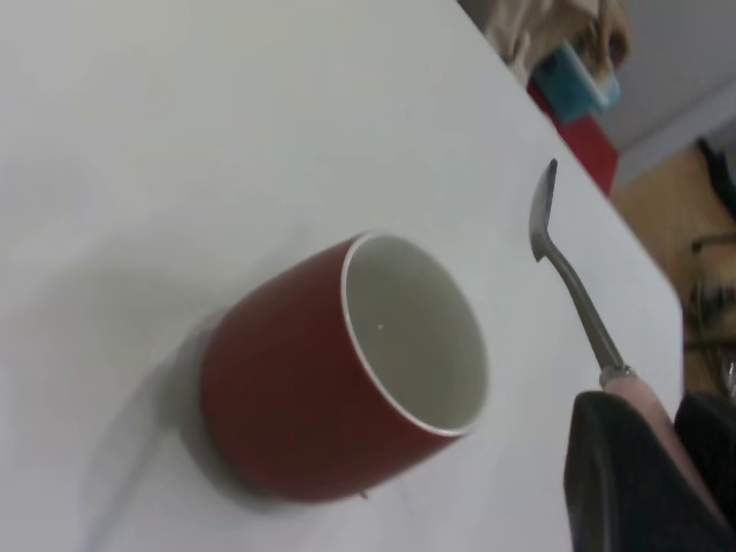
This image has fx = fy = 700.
the red cup est. width (centimetres)	11
